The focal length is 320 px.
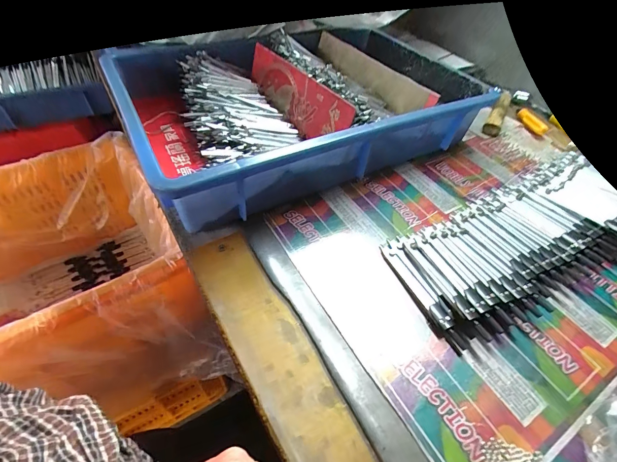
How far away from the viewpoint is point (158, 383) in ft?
1.85

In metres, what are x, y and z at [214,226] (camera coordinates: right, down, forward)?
(-0.095, -0.004, 0.319)

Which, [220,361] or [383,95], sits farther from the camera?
[220,361]

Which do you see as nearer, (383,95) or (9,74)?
(383,95)

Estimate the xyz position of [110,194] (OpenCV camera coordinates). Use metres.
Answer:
(-0.413, -0.077, 0.661)

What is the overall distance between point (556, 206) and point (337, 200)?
25.0 cm

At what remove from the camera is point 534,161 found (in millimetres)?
439

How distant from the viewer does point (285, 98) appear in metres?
0.42

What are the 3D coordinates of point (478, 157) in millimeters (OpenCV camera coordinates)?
(235, -102, 438)

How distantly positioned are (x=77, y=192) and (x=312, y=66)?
0.52m

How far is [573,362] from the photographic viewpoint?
0.26 m

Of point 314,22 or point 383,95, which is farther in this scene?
point 314,22

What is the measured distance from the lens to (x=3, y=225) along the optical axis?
568mm

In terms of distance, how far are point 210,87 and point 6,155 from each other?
597 mm

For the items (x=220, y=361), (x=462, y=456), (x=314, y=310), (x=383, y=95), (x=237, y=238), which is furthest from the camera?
(x=220, y=361)

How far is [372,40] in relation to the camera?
0.53 meters

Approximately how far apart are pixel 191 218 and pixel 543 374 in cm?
32.5

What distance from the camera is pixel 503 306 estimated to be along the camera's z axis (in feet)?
0.87

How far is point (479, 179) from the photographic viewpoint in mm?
408

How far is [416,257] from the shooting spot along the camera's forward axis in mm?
304

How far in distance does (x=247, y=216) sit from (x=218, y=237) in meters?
0.04

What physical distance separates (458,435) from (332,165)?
10.03 inches

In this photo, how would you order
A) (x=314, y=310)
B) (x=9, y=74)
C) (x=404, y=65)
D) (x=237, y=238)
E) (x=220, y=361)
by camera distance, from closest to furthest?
(x=314, y=310) < (x=237, y=238) < (x=404, y=65) < (x=220, y=361) < (x=9, y=74)
